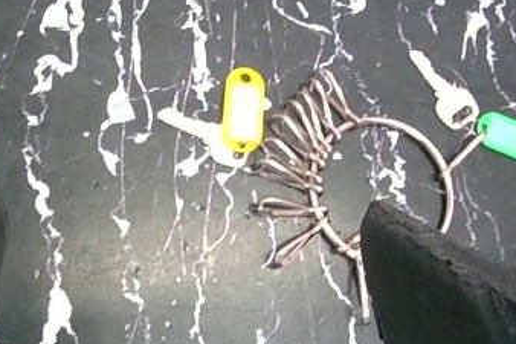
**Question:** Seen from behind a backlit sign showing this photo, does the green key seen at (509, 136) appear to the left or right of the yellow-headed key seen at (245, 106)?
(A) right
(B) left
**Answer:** (B)

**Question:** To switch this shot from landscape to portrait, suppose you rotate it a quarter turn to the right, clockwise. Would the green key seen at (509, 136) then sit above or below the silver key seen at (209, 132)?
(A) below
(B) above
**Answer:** (A)

